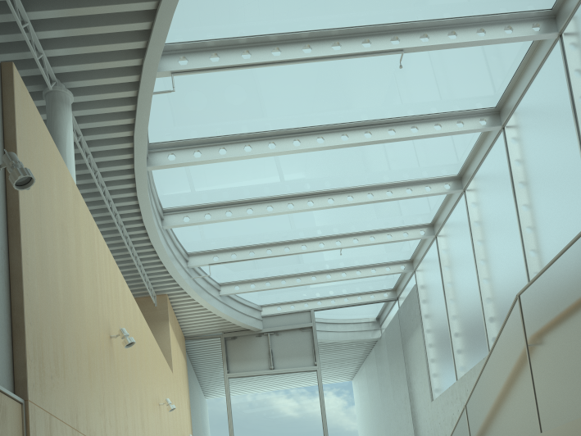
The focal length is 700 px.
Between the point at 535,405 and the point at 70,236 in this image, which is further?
the point at 70,236

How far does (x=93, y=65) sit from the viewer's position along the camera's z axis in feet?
22.0

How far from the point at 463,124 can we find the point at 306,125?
6.63ft

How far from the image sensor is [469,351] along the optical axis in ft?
35.1

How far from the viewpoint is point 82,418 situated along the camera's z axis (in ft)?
16.2

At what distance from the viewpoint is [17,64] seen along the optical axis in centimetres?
662

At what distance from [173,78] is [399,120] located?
3.11 meters

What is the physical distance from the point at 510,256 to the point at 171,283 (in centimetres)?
556

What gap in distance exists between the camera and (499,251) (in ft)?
31.1

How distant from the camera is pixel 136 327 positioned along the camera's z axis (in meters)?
8.18

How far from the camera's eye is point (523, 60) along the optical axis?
856cm

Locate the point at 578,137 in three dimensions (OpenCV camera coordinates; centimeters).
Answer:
(290, -79, 736)

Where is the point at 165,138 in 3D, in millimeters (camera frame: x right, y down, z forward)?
(-1449, -854, 8858)

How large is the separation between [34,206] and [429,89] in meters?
5.47

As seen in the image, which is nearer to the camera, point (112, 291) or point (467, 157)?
point (112, 291)

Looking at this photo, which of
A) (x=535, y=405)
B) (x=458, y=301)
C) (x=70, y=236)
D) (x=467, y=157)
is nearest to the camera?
(x=535, y=405)

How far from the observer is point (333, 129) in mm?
9225

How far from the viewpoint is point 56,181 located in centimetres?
535

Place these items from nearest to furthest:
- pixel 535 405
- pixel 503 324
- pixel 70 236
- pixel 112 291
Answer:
pixel 535 405 → pixel 503 324 → pixel 70 236 → pixel 112 291

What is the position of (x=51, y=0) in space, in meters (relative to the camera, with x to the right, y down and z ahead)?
(-1.79, -1.55, 6.09)

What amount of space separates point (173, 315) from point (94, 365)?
7.36 m

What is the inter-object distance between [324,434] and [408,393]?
6.81ft
